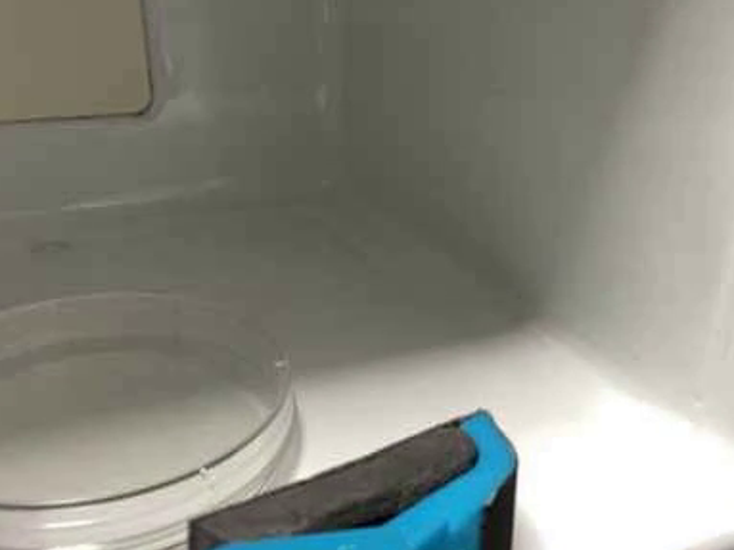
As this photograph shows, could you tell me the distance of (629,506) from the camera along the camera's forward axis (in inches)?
8.08

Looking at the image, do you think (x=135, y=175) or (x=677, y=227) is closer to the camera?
(x=677, y=227)

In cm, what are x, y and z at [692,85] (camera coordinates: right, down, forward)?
(8.0, -4.6, 21.5)

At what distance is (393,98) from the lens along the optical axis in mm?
367

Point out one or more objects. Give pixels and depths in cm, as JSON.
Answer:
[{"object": "incubator", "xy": [575, 137], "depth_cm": 26.3}]

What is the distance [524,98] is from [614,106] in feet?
0.150

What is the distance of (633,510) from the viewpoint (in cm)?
20.4

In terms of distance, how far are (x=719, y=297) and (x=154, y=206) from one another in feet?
0.852

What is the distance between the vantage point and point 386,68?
14.56 inches

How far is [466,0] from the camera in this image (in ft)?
1.017

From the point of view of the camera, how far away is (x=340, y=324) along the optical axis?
0.297m

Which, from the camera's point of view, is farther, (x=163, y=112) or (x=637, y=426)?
(x=163, y=112)

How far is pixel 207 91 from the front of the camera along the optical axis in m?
0.387

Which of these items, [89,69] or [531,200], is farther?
[89,69]

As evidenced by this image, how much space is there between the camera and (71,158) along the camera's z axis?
1.225 ft

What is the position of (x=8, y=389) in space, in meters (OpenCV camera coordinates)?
(-0.101, 0.032, 0.243)

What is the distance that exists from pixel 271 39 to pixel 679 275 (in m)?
0.229

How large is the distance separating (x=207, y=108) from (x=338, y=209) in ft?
0.239
